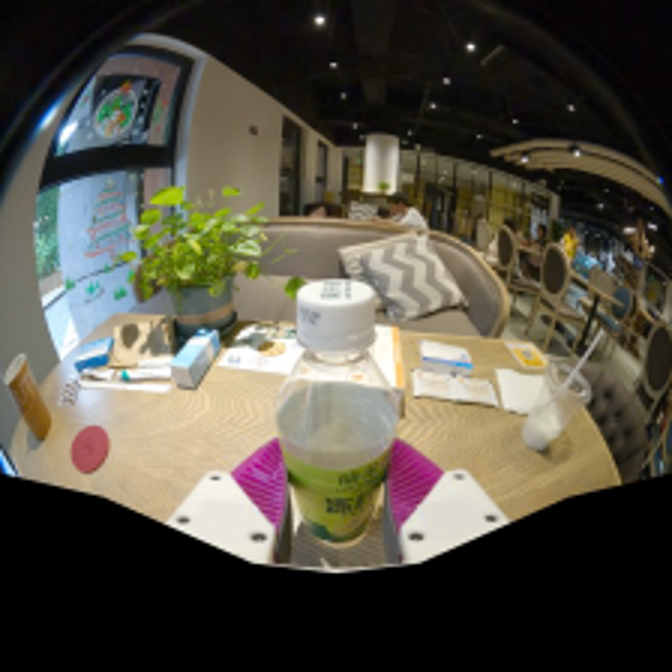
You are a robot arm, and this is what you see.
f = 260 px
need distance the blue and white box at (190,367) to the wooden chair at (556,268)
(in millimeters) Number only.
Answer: 2551
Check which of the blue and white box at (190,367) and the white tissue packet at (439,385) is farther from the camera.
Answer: white tissue packet
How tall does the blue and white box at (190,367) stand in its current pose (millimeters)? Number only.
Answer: 40
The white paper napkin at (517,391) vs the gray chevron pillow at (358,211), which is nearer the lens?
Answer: white paper napkin
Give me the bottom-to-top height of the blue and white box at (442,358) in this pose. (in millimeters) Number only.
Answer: 24
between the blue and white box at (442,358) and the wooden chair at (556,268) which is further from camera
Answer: wooden chair
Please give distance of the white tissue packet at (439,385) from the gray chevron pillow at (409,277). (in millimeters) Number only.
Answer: 825
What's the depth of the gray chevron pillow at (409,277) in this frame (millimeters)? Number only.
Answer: 1125
